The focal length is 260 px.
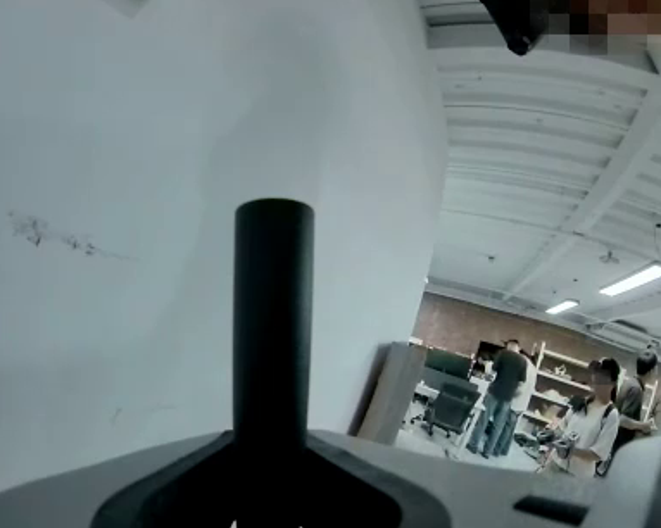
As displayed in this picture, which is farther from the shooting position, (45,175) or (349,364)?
(349,364)

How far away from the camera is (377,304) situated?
866mm

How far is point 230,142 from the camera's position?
26.5cm

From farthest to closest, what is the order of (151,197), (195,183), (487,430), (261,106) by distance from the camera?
1. (487,430)
2. (261,106)
3. (195,183)
4. (151,197)

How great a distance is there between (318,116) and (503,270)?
481.6 cm

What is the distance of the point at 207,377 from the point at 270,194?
24.8 cm

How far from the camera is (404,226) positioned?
1017mm

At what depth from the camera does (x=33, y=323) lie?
109 millimetres

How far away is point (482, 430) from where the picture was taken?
3228 mm

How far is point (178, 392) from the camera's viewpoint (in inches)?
9.24

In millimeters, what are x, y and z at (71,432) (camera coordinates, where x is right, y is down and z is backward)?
(-222, 143, -125)

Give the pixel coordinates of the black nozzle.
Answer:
(276, 321)

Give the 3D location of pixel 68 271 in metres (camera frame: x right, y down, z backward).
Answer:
(-0.192, -0.003, -0.134)

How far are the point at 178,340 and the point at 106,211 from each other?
0.483ft

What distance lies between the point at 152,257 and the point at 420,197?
3.960 feet

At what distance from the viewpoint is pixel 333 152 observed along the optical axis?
0.47 metres

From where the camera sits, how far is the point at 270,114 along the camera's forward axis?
31.3 cm

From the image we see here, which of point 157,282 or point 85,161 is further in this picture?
point 157,282
